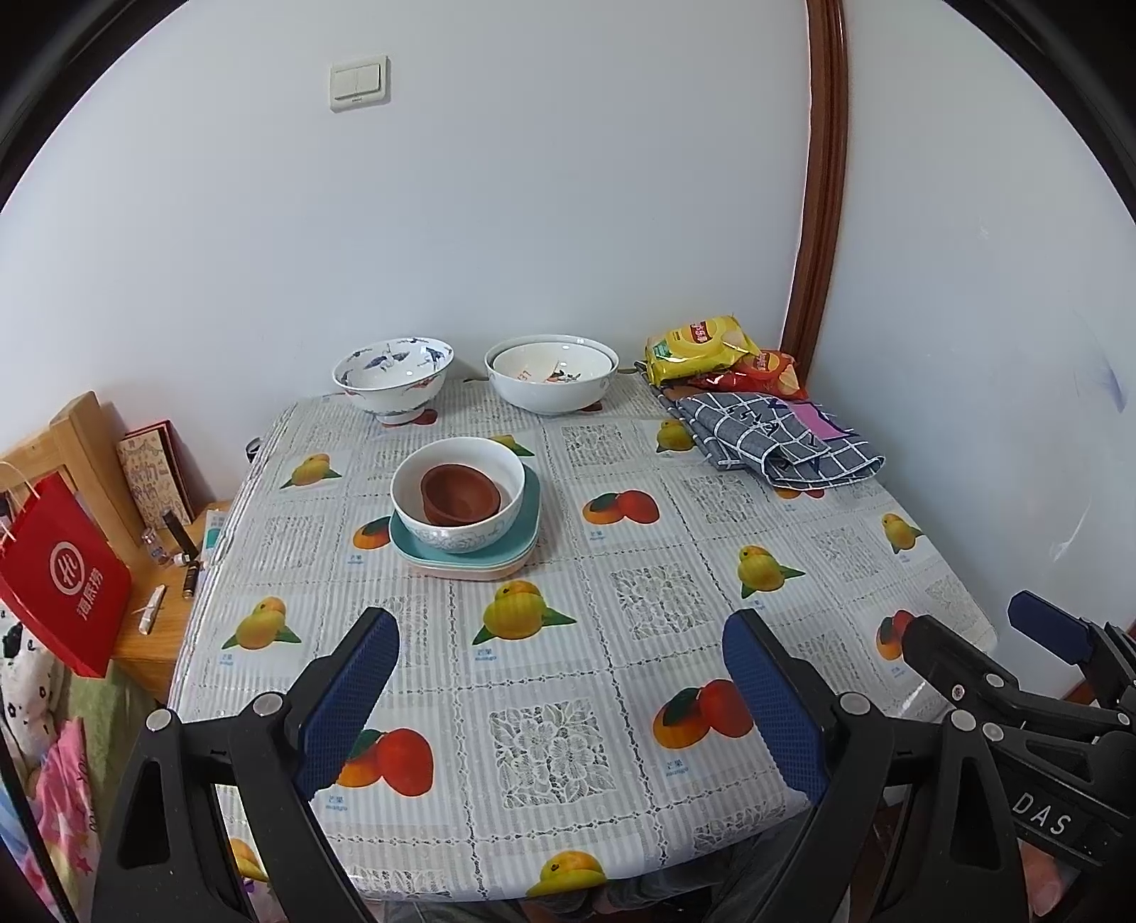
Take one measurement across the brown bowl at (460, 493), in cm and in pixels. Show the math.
Real size ≈ 7.2 cm
Edge pixels: (422, 499), (500, 490)
Size in pixels = √((500 − 422)² + (499 − 490)²) = 79 px
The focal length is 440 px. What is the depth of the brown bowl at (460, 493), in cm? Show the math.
Distance from the camera = focal length × real size / size in pixels = 440 × 7.2 / 79 = 40.1 cm
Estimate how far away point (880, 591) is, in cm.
37.6
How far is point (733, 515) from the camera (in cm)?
47.1
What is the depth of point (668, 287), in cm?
69.4
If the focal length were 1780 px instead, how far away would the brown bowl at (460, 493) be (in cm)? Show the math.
Distance from the camera = focal length × real size / size in pixels = 1780 × 7.2 / 79 = 162.2 cm
